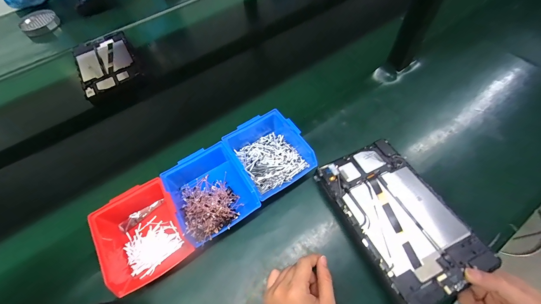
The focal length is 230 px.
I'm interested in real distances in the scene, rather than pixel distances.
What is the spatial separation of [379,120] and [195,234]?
447 millimetres

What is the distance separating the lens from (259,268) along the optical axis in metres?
0.376

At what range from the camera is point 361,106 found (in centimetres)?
52.8

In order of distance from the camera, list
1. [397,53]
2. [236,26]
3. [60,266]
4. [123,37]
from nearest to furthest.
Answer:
[60,266] → [123,37] → [397,53] → [236,26]

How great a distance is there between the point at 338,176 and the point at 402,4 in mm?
607

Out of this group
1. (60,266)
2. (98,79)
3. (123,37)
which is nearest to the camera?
(60,266)

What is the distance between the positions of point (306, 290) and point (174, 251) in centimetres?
21.8

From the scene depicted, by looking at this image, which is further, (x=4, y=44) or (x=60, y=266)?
(x=4, y=44)

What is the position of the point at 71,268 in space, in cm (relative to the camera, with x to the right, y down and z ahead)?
(-35.5, 20.9, 41.5)

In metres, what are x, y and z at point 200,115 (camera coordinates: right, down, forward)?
(-0.190, -0.100, 0.633)

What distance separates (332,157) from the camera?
485mm

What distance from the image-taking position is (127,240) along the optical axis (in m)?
0.399

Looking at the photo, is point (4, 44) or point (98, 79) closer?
point (98, 79)

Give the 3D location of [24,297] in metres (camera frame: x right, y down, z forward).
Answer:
(-0.393, 0.233, 0.371)

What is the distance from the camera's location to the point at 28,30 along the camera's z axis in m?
0.758

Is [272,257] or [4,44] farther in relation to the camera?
[4,44]

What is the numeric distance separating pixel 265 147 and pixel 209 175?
12.2 centimetres

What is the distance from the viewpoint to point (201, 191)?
0.429 metres

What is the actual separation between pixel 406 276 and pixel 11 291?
61.4 cm

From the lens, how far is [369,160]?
426 millimetres

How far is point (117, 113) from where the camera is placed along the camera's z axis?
584 mm

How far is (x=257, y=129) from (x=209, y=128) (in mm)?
222

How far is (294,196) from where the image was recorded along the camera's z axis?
0.447 meters
